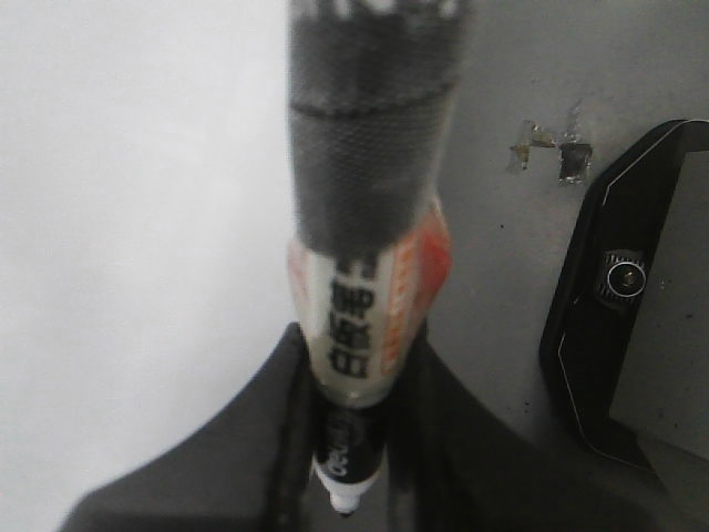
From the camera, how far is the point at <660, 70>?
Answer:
970 millimeters
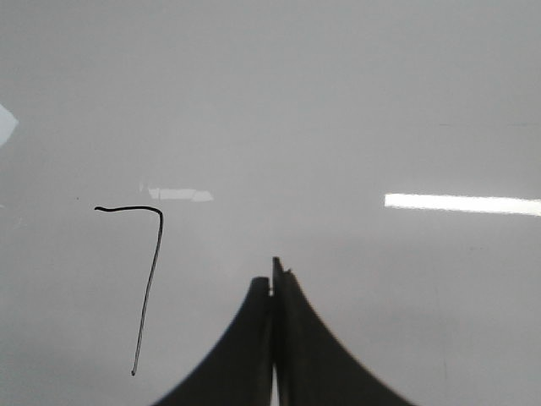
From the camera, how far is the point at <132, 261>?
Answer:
440 millimeters
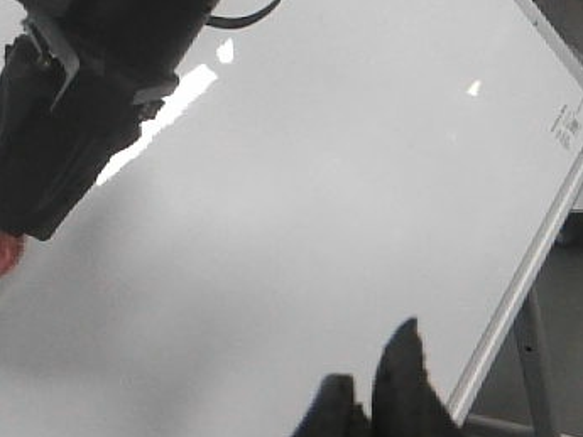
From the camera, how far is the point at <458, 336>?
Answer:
576 millimeters
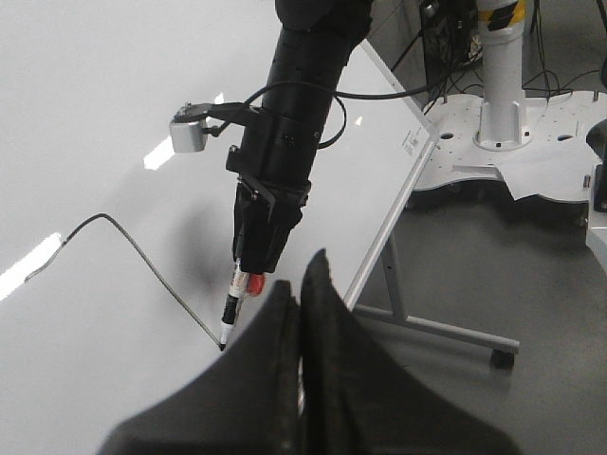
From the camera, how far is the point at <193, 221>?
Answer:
458 millimeters
